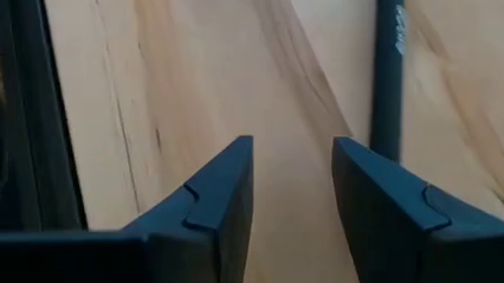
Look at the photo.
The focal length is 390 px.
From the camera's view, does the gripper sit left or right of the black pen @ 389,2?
left
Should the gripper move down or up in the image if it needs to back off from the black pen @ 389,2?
down
